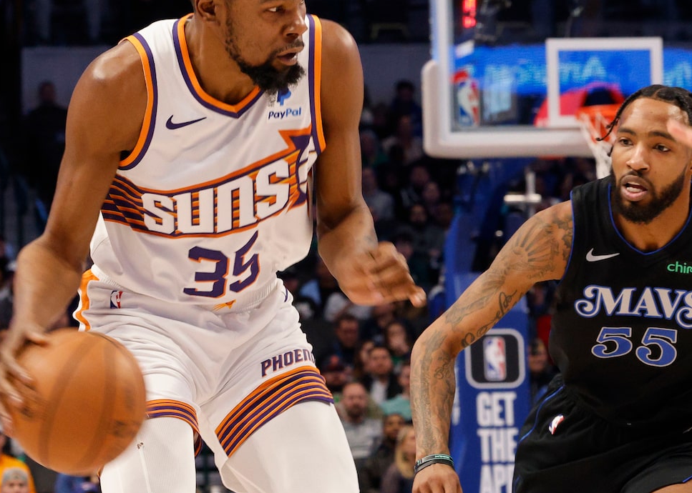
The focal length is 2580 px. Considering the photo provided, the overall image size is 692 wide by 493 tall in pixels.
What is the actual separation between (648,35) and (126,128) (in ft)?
31.9

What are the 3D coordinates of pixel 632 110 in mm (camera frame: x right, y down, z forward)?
(926, -440, 8317)

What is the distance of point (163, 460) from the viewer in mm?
6694

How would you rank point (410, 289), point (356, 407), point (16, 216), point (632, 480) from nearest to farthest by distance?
point (410, 289)
point (632, 480)
point (356, 407)
point (16, 216)

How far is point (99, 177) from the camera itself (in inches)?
274

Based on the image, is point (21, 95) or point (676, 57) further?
point (21, 95)

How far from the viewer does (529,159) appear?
16518mm

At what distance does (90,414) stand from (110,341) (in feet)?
1.23

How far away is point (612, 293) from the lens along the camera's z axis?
27.1 feet

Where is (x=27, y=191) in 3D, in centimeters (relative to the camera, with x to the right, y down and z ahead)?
(-353, -61, 2860)

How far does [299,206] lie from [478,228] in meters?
10.2

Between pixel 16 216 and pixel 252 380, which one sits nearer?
pixel 252 380

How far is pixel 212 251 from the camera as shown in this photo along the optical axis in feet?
23.9

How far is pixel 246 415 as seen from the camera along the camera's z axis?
7.09 m

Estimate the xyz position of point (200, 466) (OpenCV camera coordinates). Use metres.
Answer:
(-1.16, 1.75, 20.51)

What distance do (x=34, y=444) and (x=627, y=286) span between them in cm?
250

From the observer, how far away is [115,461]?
6769mm

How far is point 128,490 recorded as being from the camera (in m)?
6.59

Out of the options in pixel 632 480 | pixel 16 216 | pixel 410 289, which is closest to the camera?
pixel 410 289

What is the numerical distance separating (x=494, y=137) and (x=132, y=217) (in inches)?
324

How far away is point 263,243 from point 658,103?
5.15 feet

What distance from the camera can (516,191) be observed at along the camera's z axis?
24546mm
